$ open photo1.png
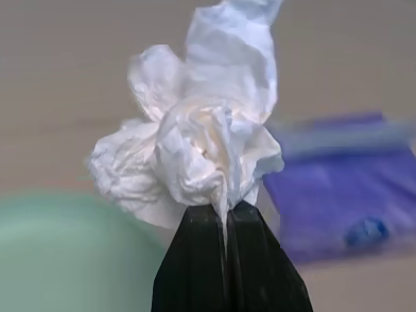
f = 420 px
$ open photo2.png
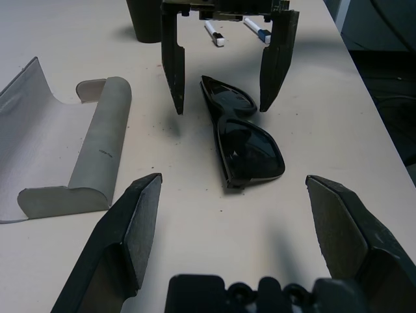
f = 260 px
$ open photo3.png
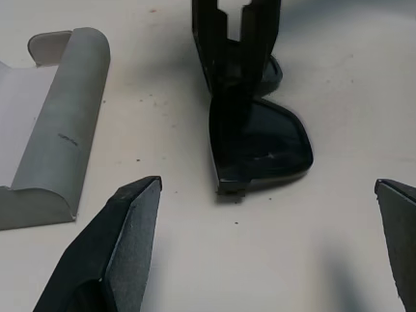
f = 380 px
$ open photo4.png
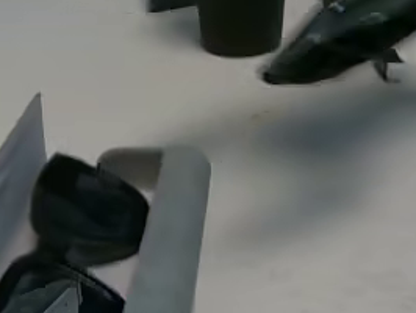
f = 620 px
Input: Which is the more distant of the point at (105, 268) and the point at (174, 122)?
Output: The point at (174, 122).
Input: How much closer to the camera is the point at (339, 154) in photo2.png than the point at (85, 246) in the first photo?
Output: 0.081 metres.
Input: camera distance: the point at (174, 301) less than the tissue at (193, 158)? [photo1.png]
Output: Yep.
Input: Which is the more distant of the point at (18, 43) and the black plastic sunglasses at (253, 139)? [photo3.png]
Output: The point at (18, 43).
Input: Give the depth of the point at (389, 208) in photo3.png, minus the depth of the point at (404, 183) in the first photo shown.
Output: -0.175 metres.
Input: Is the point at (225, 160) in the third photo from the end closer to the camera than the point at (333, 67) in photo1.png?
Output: Yep.
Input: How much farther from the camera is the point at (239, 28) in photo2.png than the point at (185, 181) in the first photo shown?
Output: 0.309 metres.
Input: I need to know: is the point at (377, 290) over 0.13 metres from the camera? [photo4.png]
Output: Yep.
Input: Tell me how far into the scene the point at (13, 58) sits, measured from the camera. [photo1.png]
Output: 0.493 metres.
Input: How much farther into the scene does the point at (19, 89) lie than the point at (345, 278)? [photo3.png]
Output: 0.118 metres.
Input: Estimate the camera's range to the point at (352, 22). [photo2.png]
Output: 1.524 metres.
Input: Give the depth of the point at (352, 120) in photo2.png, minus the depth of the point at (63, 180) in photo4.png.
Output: -0.051 metres.
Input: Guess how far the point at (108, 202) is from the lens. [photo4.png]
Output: 0.273 metres.
